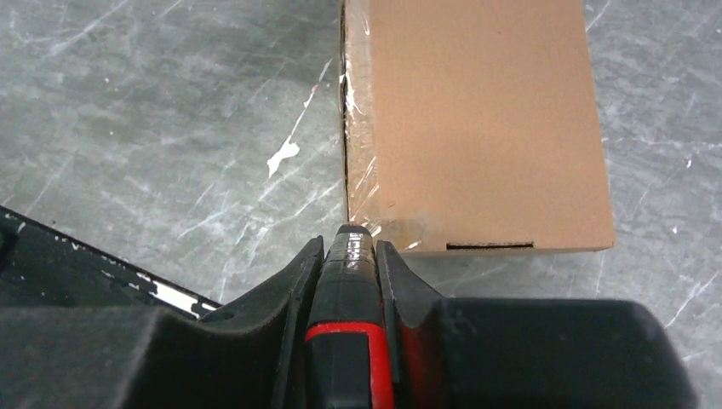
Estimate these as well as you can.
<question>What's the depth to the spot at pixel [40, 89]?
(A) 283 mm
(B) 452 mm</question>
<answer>(A)</answer>
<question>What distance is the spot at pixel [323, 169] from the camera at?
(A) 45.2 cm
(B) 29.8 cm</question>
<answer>(B)</answer>
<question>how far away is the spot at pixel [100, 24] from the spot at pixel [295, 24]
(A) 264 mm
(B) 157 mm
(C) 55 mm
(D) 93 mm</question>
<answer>(B)</answer>
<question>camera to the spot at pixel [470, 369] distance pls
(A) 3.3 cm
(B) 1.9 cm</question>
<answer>(A)</answer>
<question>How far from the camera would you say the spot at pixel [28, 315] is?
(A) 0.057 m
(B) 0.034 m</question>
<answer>(B)</answer>
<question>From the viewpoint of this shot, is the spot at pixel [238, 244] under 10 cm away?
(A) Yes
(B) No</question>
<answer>(B)</answer>
